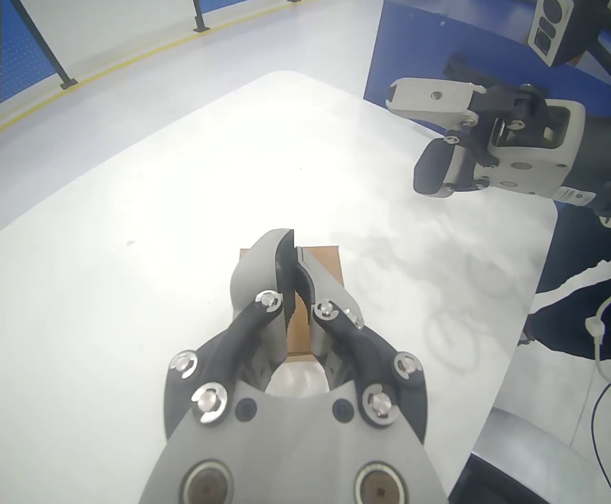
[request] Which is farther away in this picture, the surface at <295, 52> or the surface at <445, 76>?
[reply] the surface at <295, 52>
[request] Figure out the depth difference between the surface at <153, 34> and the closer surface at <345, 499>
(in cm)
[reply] 206 centimetres
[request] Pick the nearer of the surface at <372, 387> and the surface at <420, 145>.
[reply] the surface at <372, 387>
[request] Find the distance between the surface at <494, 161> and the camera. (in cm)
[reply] 14 centimetres
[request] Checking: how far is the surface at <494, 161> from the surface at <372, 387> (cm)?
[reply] 16 centimetres
